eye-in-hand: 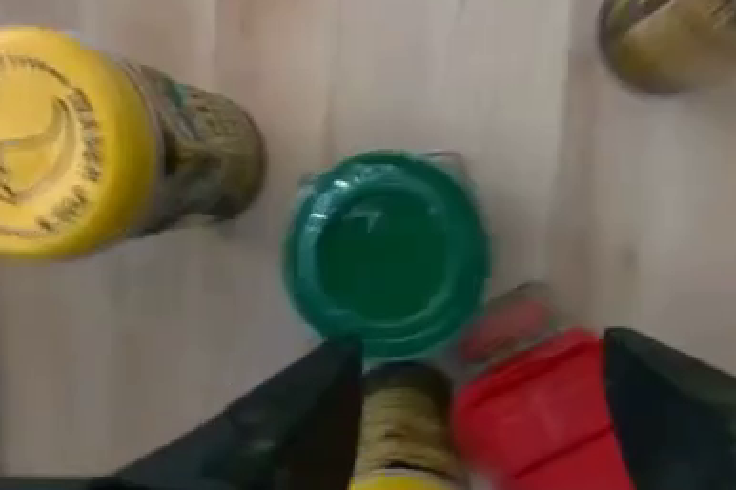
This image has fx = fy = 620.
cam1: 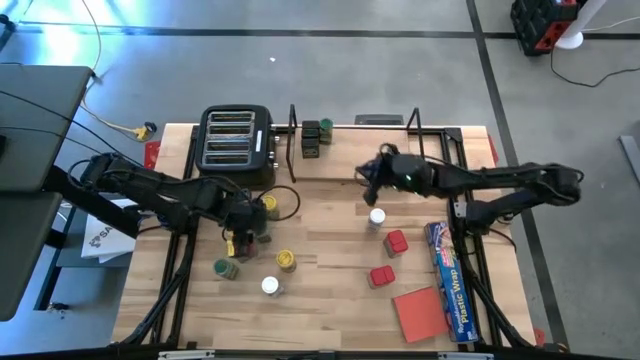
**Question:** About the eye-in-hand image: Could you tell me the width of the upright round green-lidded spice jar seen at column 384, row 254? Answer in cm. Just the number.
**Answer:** 4.7

